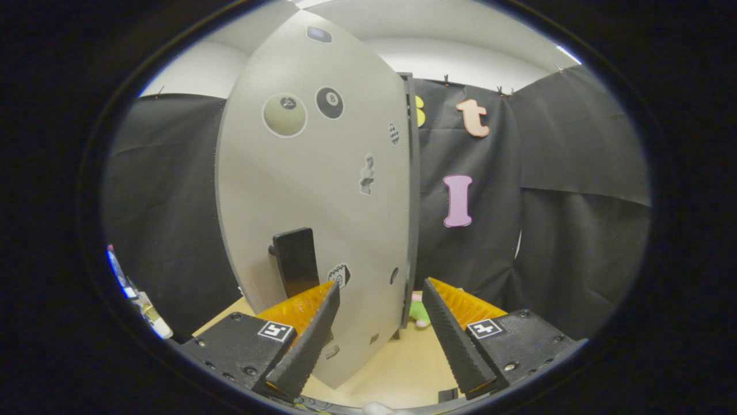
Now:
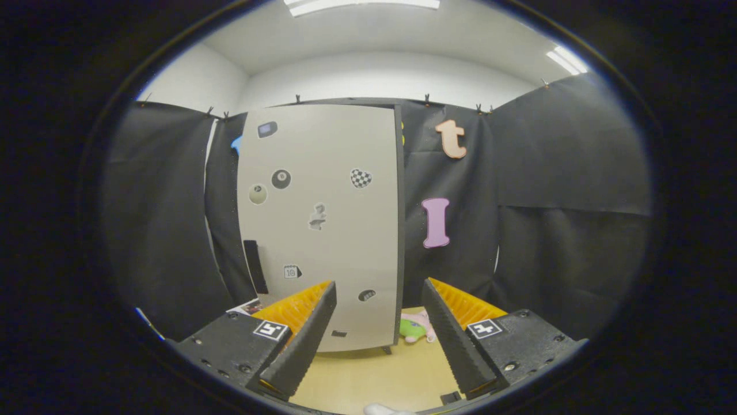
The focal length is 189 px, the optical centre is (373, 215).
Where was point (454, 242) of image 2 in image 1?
[476, 222]
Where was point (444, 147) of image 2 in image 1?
[466, 125]
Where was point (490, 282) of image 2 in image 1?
[510, 269]
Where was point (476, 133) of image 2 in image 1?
[498, 113]
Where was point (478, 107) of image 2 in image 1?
[499, 89]
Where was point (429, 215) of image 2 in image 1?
[451, 192]
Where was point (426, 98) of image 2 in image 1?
[445, 78]
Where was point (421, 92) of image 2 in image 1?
[440, 73]
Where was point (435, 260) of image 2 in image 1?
[455, 241]
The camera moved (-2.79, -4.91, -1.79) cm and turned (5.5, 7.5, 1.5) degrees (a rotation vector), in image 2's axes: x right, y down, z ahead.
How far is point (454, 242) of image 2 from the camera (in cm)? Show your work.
Match in image 1: (476, 222)
Lens distortion: too large to triangulate
Depth by eye ≈ 105.4 cm
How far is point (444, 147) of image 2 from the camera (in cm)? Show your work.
Match in image 1: (466, 125)
Lens distortion: too large to triangulate
Depth by eye ≈ 102.0 cm
